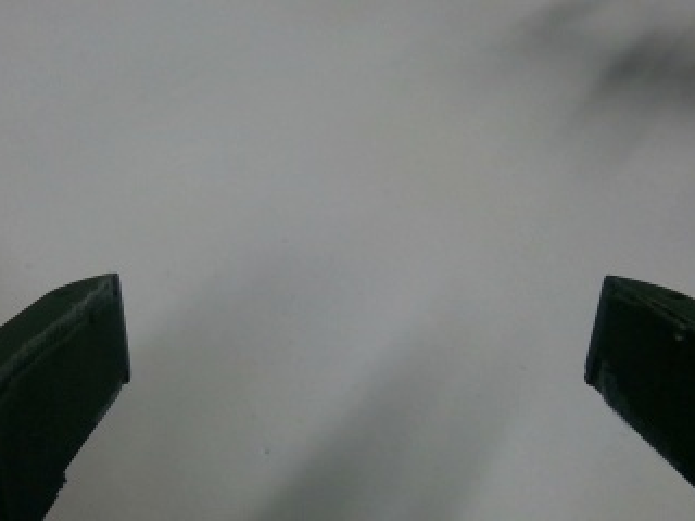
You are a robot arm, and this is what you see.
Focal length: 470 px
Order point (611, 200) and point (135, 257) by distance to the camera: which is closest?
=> Point (135, 257), it seems.
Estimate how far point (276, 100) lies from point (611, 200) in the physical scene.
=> It's about 192 mm.
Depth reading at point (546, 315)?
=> It's about 208 mm away.
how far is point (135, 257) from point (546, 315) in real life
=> Somewhere around 180 mm.
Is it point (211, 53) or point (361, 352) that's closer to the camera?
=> Point (361, 352).
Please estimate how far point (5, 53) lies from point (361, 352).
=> Roughly 284 mm in a straight line.
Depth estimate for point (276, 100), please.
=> 275 mm.
